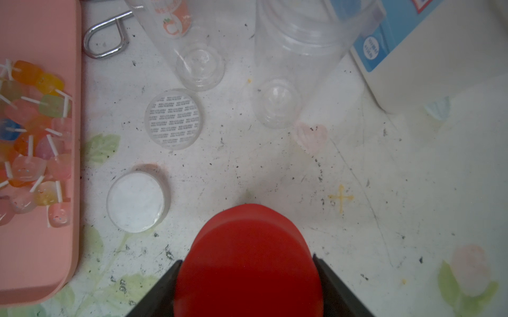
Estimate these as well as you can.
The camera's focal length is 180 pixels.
Query: With 8 centimetres more along my pointing direction, would I still be short of the salmon-pink rectangular plastic tray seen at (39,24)?
Result: Yes.
Query: In the photo, does the salmon-pink rectangular plastic tray appear to the left of the hand?
Result: Yes.
Query: Give me the depth of the red lid. Round it.
Result: About 7 centimetres.
Query: on the wrist cam picture how far up or down is the salmon-pink rectangular plastic tray from where the fingers aim
Round it.
Result: The salmon-pink rectangular plastic tray is 13 centimetres up.
